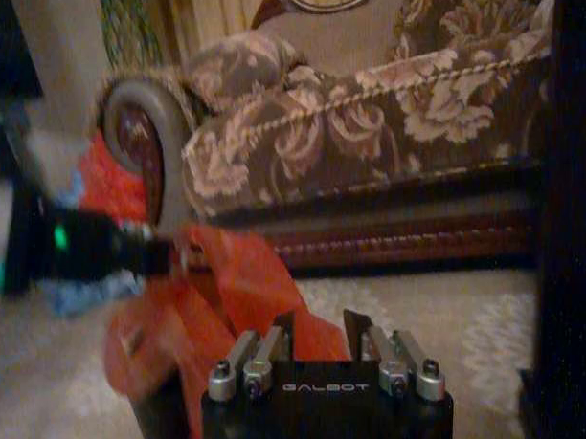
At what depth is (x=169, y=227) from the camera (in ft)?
3.573

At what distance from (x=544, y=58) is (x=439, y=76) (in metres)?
0.199

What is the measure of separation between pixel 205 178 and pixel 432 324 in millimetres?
689

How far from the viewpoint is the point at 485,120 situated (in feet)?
2.195

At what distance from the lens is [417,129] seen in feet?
2.345

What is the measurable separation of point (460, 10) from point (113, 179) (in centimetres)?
148.4

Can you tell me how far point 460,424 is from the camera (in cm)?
55.8

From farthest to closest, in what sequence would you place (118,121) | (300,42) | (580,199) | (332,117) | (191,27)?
1. (191,27)
2. (300,42)
3. (118,121)
4. (332,117)
5. (580,199)

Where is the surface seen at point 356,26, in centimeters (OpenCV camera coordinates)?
(31.4, -71.3, 152.2)

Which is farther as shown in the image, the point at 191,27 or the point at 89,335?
the point at 191,27

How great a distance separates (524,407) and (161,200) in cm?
104.9

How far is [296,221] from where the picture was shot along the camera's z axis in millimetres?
959

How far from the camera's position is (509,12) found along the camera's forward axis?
43.04 inches

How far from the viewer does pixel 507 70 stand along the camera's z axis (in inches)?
25.56

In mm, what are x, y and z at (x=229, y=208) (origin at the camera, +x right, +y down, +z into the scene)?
(-186, -25, 918)

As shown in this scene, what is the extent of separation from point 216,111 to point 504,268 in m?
0.920

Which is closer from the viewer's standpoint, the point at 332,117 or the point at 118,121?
the point at 332,117

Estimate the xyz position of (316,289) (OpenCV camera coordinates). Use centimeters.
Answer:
(7.9, 17.4, 103.0)

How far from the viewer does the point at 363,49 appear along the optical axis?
1482 mm

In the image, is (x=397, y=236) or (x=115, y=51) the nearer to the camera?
(x=397, y=236)

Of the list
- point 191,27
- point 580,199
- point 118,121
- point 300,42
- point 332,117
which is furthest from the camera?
point 191,27

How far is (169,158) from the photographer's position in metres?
1.014

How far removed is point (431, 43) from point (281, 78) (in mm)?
592
